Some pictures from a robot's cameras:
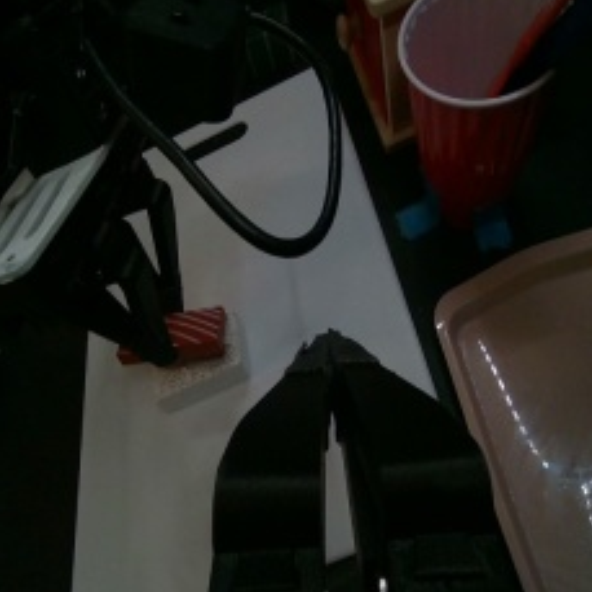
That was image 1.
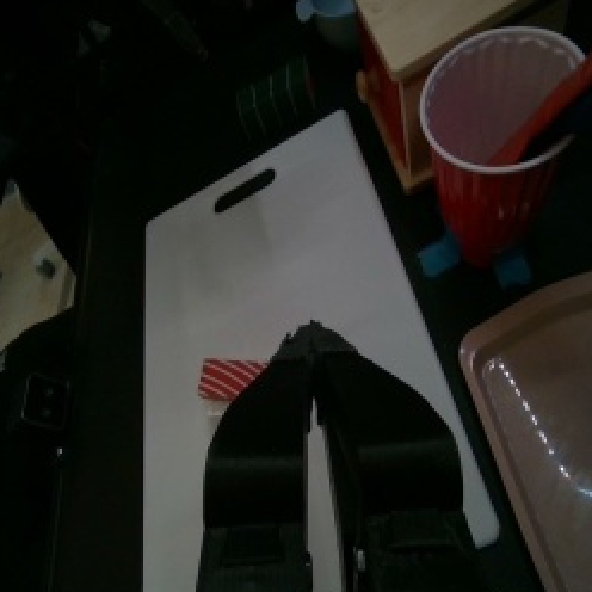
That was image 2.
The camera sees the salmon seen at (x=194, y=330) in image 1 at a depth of 31.3 centimetres.
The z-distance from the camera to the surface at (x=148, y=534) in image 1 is 30.0 centimetres.
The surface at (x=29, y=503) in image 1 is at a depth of 34.3 centimetres.
